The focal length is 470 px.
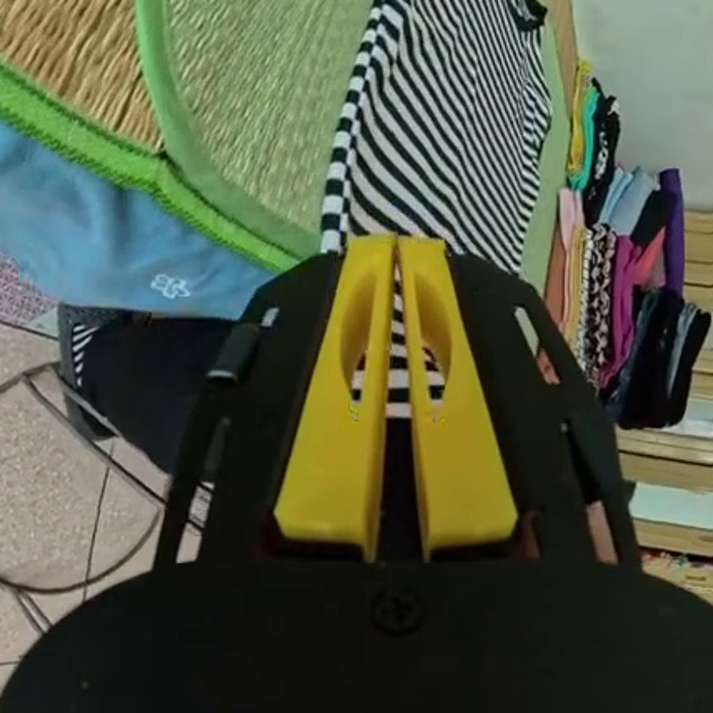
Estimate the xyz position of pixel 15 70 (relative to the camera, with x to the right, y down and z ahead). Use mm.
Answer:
(-104, -76, 100)

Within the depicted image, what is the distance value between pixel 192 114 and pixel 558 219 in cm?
101.8

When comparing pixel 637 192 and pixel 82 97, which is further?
pixel 637 192

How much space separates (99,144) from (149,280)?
0.340 ft

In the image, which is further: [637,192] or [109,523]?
[637,192]

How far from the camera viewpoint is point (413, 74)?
30.8cm

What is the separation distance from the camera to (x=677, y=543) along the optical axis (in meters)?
1.471

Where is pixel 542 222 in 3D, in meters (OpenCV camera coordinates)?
(0.384, -0.268, 0.886)

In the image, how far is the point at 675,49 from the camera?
88.7cm

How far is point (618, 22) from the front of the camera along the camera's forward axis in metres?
0.879

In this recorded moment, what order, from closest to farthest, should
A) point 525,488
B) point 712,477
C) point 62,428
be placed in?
point 525,488
point 62,428
point 712,477

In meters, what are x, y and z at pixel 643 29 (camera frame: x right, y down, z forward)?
(0.756, -0.831, 0.869)

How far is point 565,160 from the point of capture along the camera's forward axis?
1.036 m

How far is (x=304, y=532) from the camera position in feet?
0.226

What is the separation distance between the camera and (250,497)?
2.82 inches

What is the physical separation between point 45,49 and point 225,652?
15.8 centimetres

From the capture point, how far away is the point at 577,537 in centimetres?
6.3

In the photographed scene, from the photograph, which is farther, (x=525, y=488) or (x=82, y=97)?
(x=82, y=97)

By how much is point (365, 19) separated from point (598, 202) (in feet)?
3.741

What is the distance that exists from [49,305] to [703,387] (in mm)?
2075

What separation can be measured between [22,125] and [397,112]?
0.257m

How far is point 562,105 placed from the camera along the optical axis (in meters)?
0.912

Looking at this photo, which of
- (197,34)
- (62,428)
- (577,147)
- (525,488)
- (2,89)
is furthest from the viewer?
(577,147)
